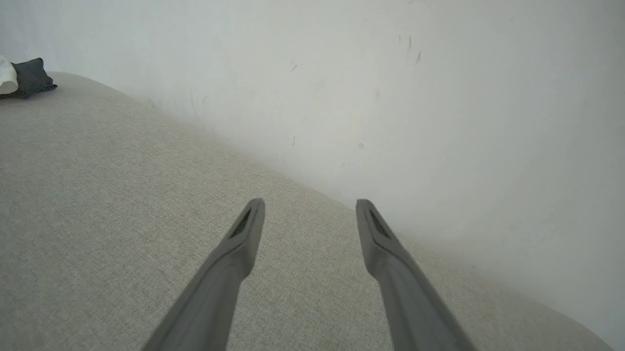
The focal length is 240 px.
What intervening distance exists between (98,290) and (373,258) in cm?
19.2

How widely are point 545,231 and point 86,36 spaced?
3.488 ft

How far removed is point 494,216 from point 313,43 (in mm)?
377

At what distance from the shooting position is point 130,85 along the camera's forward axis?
2.002 feet

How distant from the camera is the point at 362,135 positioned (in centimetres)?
39.4

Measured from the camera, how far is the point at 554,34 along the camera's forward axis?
23.9cm

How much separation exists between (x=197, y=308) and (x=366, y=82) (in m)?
0.353

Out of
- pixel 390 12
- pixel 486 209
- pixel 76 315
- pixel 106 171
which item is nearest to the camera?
pixel 76 315

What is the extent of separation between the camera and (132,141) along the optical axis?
313 mm

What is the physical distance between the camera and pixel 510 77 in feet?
0.901

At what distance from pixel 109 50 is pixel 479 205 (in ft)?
2.872

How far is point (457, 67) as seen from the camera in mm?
293

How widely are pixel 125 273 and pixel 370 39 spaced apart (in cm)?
36.8

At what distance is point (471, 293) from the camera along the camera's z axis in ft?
0.860

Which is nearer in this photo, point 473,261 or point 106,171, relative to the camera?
point 106,171

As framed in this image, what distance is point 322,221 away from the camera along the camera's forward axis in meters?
0.288

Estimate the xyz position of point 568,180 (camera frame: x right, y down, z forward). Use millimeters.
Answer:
(330, 8, 293)

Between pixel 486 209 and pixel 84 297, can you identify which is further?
pixel 486 209

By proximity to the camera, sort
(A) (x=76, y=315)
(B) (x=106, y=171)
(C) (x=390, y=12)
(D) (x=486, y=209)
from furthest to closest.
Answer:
(D) (x=486, y=209)
(C) (x=390, y=12)
(B) (x=106, y=171)
(A) (x=76, y=315)

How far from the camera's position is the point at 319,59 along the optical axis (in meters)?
0.367

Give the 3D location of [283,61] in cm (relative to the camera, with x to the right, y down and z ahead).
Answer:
(-4.3, -18.6, 39.5)

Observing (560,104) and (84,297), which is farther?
(560,104)

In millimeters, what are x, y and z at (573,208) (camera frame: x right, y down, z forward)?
(350, 46, 304)
